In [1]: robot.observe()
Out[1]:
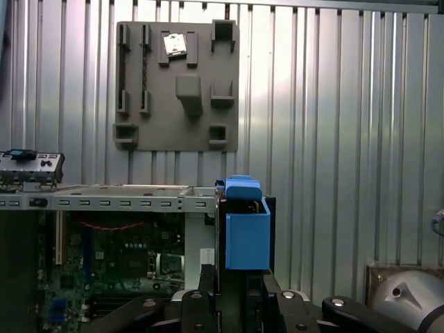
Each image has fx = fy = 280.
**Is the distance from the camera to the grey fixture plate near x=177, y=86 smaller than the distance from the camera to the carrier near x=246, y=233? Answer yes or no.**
No

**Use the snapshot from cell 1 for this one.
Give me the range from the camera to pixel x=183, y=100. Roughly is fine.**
36 cm

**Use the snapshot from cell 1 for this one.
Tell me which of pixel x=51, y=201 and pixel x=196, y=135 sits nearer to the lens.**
Pixel x=51, y=201

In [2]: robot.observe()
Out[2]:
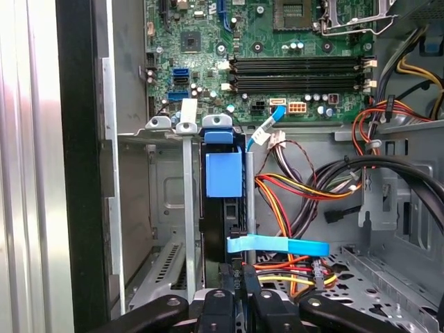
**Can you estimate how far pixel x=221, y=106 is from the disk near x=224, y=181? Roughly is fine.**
15 cm

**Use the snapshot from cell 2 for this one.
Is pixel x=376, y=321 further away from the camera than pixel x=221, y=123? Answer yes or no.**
No

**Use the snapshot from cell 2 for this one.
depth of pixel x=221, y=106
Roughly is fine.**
30 cm

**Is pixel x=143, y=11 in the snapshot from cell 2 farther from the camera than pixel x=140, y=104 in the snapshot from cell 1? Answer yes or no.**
No

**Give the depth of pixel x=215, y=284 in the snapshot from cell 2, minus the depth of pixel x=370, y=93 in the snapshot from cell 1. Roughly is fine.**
-32 cm

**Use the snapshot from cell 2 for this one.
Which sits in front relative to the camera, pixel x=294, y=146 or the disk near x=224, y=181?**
The disk near x=224, y=181

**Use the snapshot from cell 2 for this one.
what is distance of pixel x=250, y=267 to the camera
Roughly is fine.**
15 cm

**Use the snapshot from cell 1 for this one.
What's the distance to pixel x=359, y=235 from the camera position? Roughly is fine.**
49 cm

